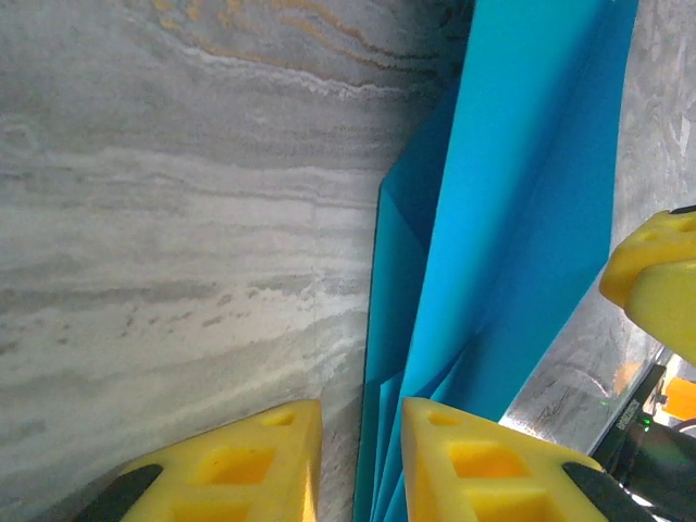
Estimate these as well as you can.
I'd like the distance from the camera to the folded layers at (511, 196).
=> Estimated at 10.3 centimetres.
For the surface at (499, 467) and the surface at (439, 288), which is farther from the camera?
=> The more distant is the surface at (439, 288).
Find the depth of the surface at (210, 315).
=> Approximately 7.2 centimetres.
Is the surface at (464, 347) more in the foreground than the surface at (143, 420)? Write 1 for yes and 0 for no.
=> 0
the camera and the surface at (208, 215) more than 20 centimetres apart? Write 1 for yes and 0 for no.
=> 0
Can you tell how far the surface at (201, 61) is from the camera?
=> It's 6.1 centimetres away.
